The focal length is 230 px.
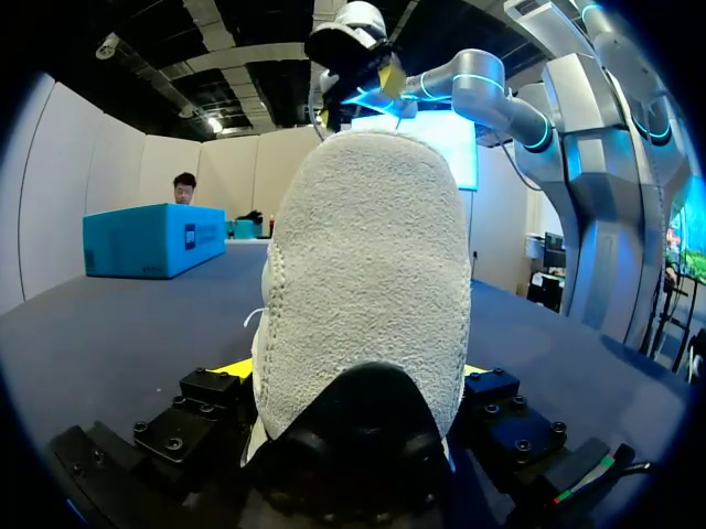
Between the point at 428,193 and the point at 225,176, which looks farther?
the point at 225,176

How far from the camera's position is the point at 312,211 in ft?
0.201

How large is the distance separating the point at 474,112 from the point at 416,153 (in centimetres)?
49.1

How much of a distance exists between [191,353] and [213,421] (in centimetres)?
13.8

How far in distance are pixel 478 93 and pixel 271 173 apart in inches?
91.07

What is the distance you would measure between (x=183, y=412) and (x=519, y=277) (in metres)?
3.176

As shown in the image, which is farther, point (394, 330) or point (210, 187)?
point (210, 187)

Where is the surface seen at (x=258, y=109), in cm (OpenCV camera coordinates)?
(-205.3, -357.4, 399.0)

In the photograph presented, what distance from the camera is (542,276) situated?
181.9 centimetres

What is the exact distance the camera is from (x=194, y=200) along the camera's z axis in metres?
2.291

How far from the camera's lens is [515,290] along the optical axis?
241.0 centimetres

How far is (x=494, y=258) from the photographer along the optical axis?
91.82 inches

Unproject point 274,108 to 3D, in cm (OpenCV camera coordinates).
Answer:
(-168.4, -354.3, 401.3)

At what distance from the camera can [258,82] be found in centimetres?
317.6

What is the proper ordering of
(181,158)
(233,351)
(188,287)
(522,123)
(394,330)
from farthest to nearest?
(181,158), (522,123), (188,287), (233,351), (394,330)

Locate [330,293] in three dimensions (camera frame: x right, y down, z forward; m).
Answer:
(-0.005, 0.006, 0.058)

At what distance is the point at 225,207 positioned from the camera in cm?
232.3

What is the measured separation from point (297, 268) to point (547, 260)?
281.1 centimetres

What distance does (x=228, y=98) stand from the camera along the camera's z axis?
3.420m

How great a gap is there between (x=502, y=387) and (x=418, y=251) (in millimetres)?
58

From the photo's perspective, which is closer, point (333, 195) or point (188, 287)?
point (333, 195)

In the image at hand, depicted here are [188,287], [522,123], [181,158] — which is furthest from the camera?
[181,158]

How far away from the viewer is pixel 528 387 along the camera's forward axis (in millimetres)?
120
